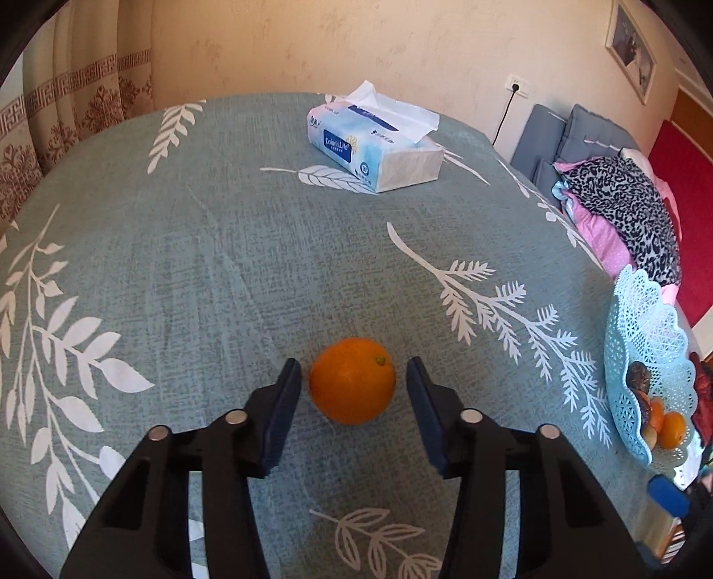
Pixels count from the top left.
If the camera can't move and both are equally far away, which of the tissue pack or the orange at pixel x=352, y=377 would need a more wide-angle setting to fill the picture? the tissue pack
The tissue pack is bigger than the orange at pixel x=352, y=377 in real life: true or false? true
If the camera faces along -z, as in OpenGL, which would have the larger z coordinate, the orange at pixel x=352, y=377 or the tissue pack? the orange
